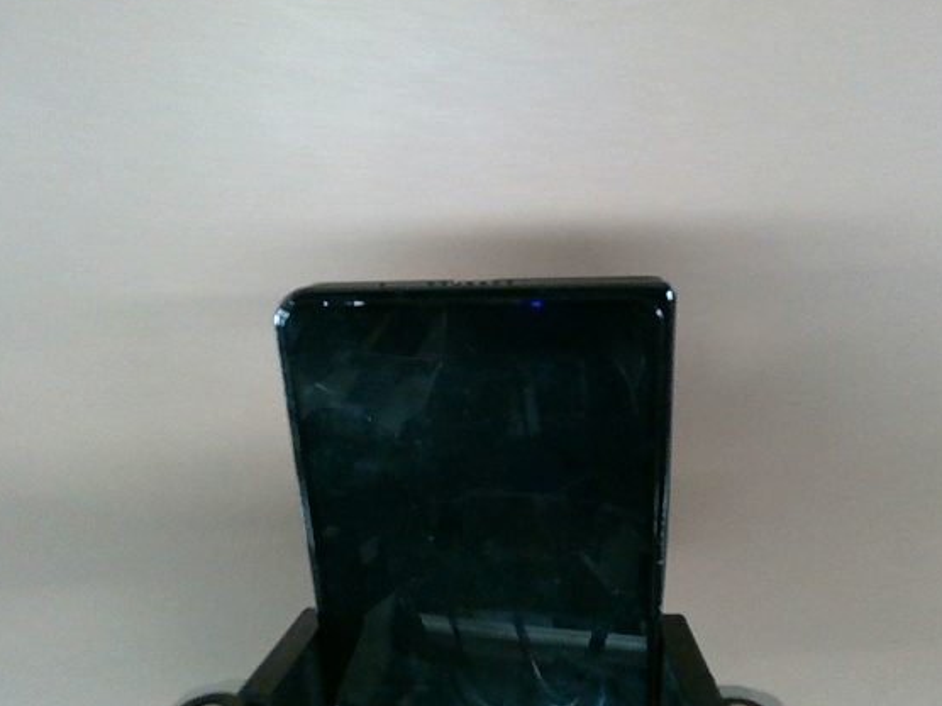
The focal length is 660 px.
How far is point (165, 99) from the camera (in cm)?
19.4
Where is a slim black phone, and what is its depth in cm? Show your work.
Position in the image: (480, 424)
Endpoints: (307, 532), (663, 532)
Span in pixels = 663 - 307 = 356 px
Physical span: about 8.2 cm
Distance = focal length * physical span / span in pixels = 660 * 8.2 / 356 = 15.2 cm
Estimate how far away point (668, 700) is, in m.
0.133
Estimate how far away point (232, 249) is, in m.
0.210
